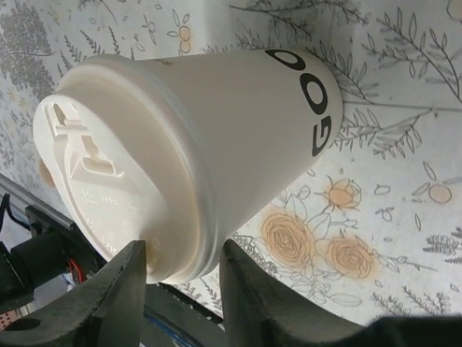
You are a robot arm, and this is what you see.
> Any idea how wide the cup at pixel (176, 138) is?
10.8cm
> I want to know how far the white lid at pixel (127, 197) is from the camera.
13.6cm
